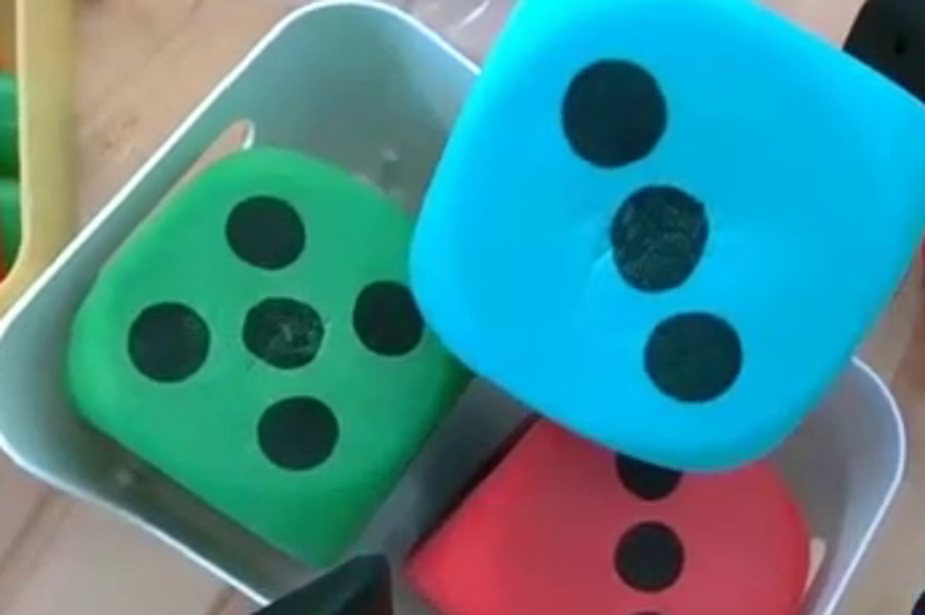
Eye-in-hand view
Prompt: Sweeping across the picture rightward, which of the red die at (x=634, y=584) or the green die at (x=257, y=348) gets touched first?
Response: the green die

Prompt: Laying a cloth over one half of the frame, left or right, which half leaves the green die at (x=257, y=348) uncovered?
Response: right

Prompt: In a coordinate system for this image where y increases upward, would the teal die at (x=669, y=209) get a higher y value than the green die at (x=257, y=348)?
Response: yes

